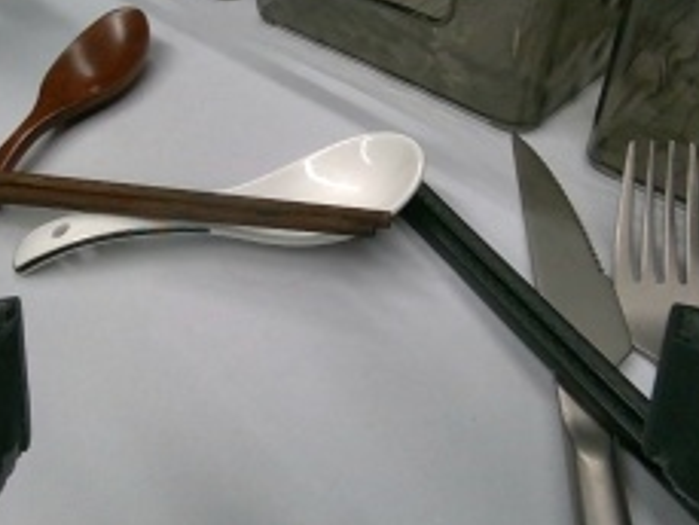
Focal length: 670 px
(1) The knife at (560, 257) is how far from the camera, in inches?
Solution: roughly 7.9in
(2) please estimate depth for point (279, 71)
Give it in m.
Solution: roughly 0.282m
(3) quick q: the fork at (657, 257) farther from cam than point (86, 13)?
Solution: no
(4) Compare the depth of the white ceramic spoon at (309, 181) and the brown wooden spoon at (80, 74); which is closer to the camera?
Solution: the white ceramic spoon
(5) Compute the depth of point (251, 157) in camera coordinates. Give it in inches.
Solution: roughly 9.6in
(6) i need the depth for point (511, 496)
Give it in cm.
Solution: roughly 15.4cm
